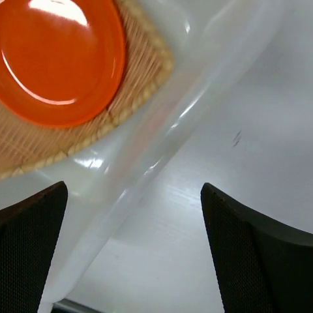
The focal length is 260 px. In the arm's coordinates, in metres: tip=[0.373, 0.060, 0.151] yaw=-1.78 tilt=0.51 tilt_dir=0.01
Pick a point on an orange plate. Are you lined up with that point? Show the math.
Orange plate: at (49, 59)
Spot straight below the gripper: (138, 173)
Offset right in the image ≈ -0.100 m
Offset up in the image ≈ 0.069 m
Image right, in the arm's axes = (cos(yaw), sin(yaw)) = (cos(-1.78), sin(-1.78)) = (-0.208, -0.978)
Image up, in the arm's axes = (-sin(yaw), cos(yaw)) = (0.978, -0.208)
Move = offset right × image right + offset up × image up = -0.100 × (-0.208, -0.978) + 0.069 × (0.978, -0.208) = (0.088, 0.083) m
Target = tip + move = (0.373, 0.060) + (0.088, 0.083) = (0.461, 0.143) m
Distance to move = √(0.088² + 0.083²) = 0.121 m
Lined up (within 0.02 m)? 0.121 ≥ 0.02, so no
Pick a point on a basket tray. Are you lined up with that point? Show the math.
Basket tray: at (14, 150)
Spot straight below the gripper: (138, 173)
Offset right in the image ≈ -0.142 m
Offset up in the image ≈ -0.020 m (measured parallel to the ground, though from here the point appears above the landing spot)
Image right, in the arm's axes = (cos(yaw), sin(yaw)) = (cos(-1.78), sin(-1.78)) = (-0.208, -0.978)
Image up, in the arm's axes = (-sin(yaw), cos(yaw)) = (0.978, -0.208)
Move = offset right × image right + offset up × image up = -0.142 × (-0.208, -0.978) + (-0.020) × (0.978, -0.208) = (0.010, 0.143) m
Target = tip + move = (0.373, 0.060) + (0.010, 0.143) = (0.383, 0.203) m
Distance to move = √(0.010² + 0.143²) = 0.143 m
Lined up (within 0.02 m)? 0.143 ≥ 0.02, so no
